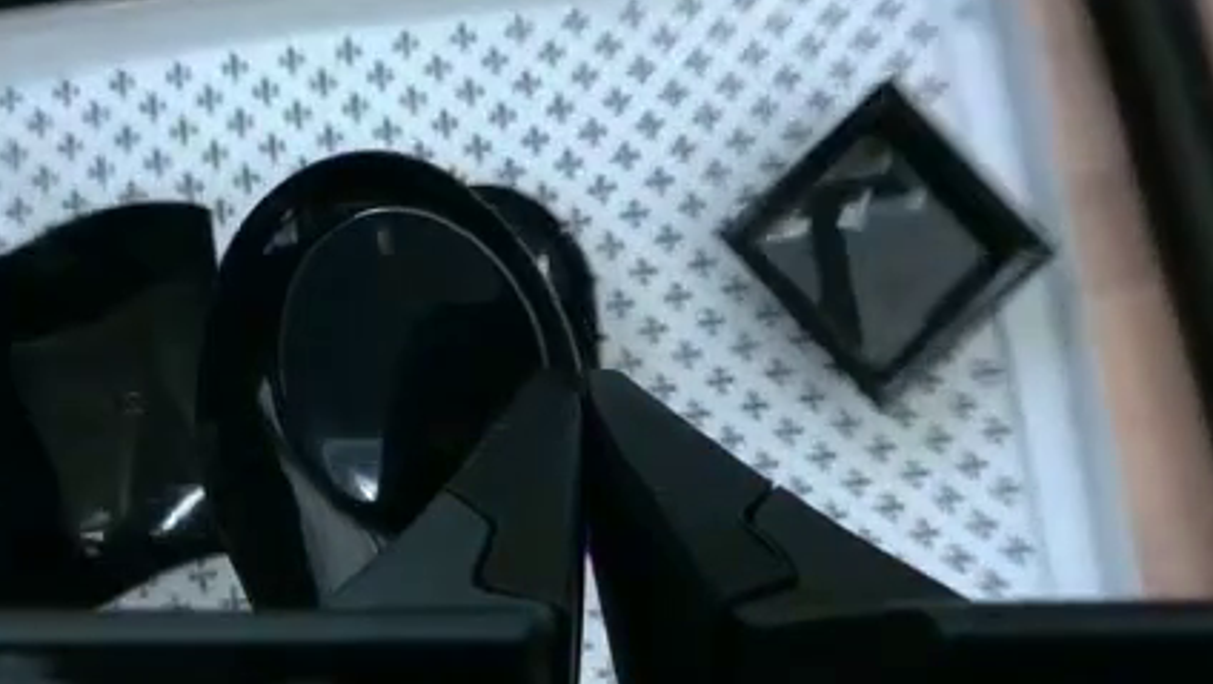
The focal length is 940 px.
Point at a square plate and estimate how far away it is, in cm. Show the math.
Pixel: (879, 238)
Edges: (803, 157), (967, 333)
Apparent size = √((967 − 803)² + (333 − 157)²) = 241 px
True size ≈ 6.1 cm
Distance = focal length × true size / apparent size = 940 × 6.1 / 241 = 23.8 cm
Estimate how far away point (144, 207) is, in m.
0.222
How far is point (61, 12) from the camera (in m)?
0.257
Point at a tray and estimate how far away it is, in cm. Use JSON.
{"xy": [745, 95], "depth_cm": 26.1}
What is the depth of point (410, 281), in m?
0.136
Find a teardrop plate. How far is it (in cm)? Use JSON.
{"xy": [359, 336], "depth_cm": 13.7}
